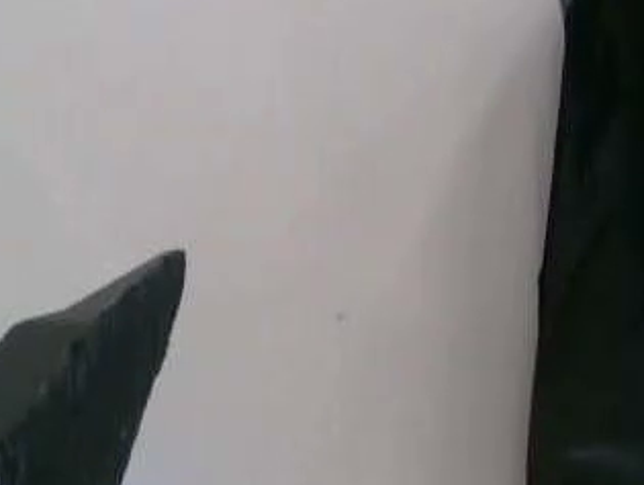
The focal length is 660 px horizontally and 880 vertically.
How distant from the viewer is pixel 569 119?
1.314 feet

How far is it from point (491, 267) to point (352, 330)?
111 millimetres

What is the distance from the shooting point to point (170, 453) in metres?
0.513

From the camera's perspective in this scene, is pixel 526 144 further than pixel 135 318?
Yes

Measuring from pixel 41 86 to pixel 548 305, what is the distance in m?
0.367

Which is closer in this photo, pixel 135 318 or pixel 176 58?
pixel 135 318

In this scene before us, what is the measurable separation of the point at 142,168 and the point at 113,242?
46 millimetres

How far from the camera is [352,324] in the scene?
0.499 metres

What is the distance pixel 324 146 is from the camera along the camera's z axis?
48.7 centimetres

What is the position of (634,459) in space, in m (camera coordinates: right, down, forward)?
(0.222, 0.115, 0.445)

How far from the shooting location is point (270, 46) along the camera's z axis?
1.576 ft

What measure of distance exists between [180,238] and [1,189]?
0.128 metres

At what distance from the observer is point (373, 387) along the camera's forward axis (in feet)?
1.651

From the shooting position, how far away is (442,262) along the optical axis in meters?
0.492

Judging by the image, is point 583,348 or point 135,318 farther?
point 583,348

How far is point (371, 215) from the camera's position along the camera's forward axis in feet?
1.610

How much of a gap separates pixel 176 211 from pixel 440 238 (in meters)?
0.194

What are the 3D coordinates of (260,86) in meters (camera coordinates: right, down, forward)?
(-0.042, -0.083, 0.484)

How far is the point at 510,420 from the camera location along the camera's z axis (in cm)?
50.2

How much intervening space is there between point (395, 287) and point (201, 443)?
0.566 ft

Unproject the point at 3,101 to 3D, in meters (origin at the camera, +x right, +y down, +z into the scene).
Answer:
(-0.222, -0.074, 0.490)
